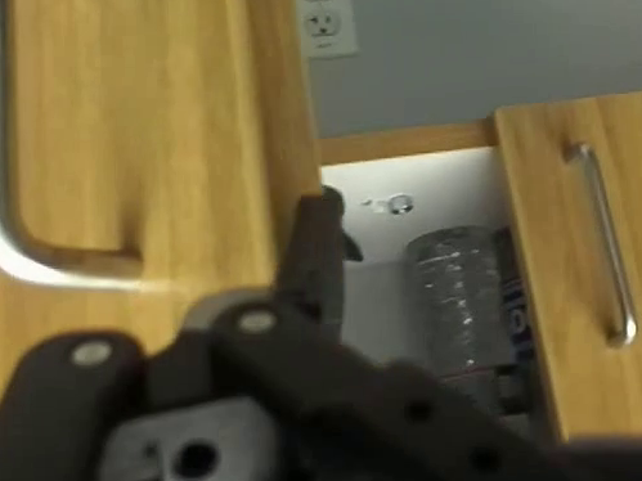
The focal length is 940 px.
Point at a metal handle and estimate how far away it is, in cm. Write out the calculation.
Position in the image: (624, 335)
Endpoints: (582, 143), (627, 345)
Apparent size = √((627 - 582)² + (345 - 143)²) = 207 px
True size ≈ 10.8 cm
Distance = focal length · true size / apparent size = 940 · 10.8 / 207 = 49.0 cm
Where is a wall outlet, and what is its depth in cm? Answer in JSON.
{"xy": [327, 26], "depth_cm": 95.3}
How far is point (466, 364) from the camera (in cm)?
71.0
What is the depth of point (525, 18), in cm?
98.4
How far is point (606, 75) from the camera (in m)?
0.978
